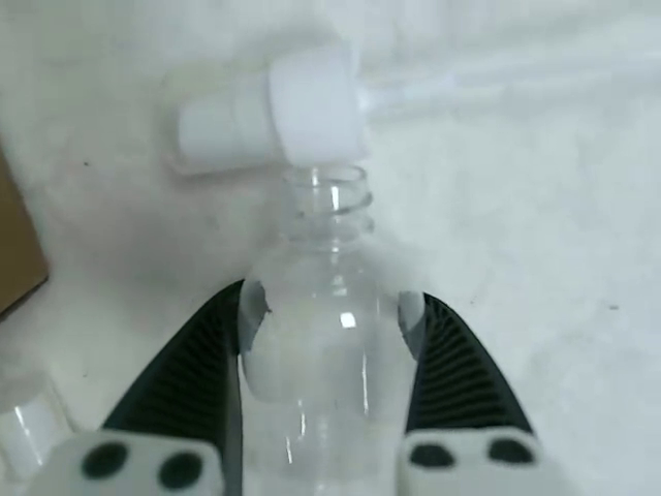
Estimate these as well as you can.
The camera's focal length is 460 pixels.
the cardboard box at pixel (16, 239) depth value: 12.1 cm
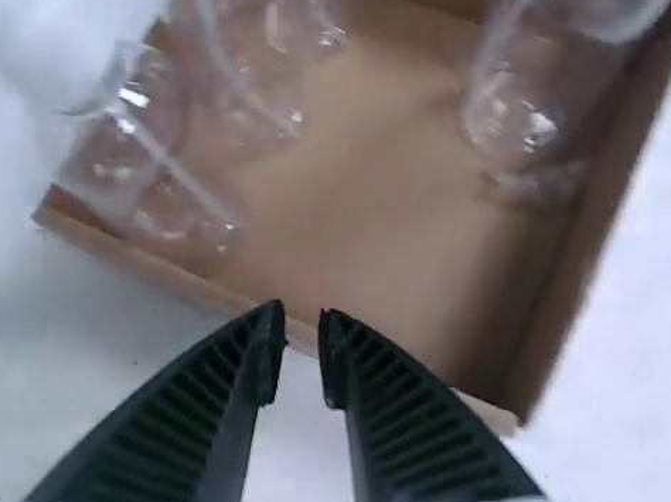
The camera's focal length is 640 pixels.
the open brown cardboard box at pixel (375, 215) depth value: 23.9 cm
